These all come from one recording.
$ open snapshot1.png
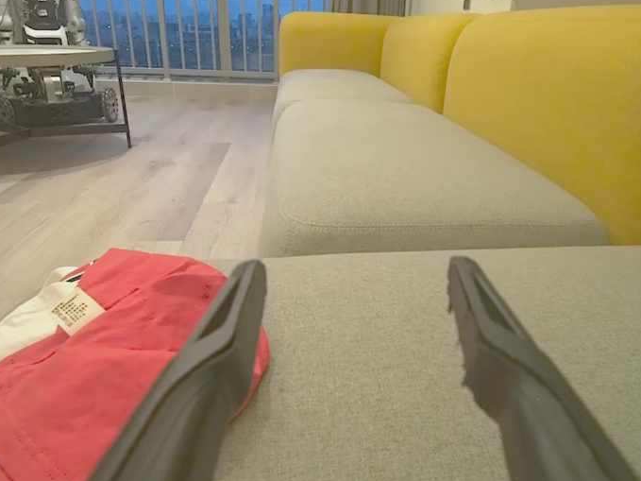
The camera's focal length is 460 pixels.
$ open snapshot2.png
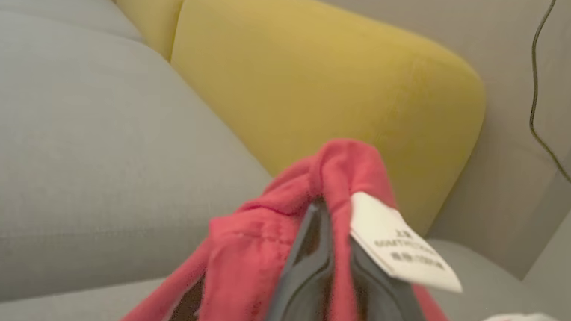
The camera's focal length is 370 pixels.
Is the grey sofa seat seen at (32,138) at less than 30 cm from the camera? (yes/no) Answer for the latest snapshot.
No.

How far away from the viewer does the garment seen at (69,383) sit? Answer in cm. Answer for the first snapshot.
~27 cm.

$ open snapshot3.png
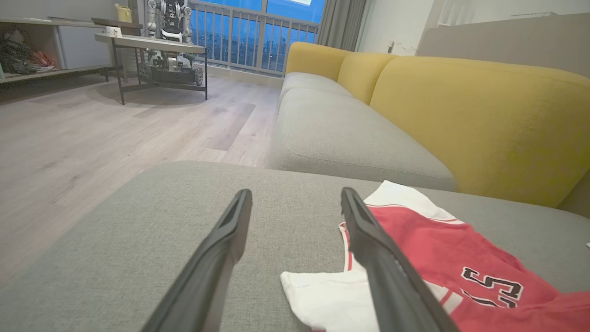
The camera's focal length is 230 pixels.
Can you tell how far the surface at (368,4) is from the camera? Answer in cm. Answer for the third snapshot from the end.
~306 cm.

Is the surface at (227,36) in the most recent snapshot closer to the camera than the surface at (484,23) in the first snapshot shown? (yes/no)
No.

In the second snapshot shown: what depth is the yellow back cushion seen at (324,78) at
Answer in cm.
~65 cm.

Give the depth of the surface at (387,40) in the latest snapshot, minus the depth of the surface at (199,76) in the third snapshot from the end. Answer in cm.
-139 cm.

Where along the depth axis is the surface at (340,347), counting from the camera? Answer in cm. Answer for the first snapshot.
~36 cm.

